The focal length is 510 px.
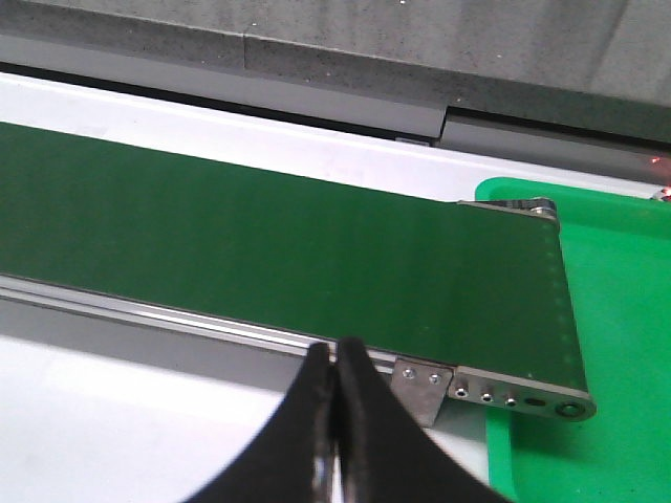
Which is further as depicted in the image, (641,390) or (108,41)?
(108,41)

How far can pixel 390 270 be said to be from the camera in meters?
0.345

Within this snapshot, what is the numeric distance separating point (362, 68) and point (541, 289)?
290 millimetres

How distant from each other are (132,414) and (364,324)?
158 millimetres

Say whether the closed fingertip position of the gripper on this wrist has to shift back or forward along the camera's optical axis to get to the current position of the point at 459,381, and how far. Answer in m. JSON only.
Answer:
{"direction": "forward", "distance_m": 0.179}

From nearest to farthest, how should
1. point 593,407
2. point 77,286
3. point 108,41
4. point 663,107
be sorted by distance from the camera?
point 593,407
point 77,286
point 663,107
point 108,41

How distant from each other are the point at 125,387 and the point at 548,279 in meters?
0.290

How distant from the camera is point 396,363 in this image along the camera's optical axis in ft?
0.982

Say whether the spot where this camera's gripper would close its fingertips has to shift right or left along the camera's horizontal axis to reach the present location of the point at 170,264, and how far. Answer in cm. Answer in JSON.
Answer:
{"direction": "left", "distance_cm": 10.7}

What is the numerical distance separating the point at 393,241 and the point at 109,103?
0.397 metres

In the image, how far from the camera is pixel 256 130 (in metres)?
0.570

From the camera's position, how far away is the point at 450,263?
0.353 m

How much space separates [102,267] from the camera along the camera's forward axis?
0.326 m

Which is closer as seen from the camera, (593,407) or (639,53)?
(593,407)

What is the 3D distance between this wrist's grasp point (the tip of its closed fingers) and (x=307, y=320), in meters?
0.196

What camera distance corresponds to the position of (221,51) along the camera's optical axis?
0.535 m

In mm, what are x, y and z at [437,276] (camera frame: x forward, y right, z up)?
(345, 70, -25)

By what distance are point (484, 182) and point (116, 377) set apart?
348 mm

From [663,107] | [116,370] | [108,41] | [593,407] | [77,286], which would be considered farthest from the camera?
[108,41]

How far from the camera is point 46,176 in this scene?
383 millimetres

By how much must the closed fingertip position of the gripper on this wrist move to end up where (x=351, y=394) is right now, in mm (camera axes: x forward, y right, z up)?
(-28, 0, 5)

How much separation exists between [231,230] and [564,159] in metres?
0.388

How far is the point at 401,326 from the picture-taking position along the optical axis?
31.3 cm

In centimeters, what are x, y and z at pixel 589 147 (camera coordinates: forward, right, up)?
(54.6, 27.0, 9.7)

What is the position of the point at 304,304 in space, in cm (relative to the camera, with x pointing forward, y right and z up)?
(31.9, -1.7, -4.0)

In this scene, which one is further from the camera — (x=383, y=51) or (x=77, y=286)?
(x=383, y=51)

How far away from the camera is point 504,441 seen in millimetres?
306
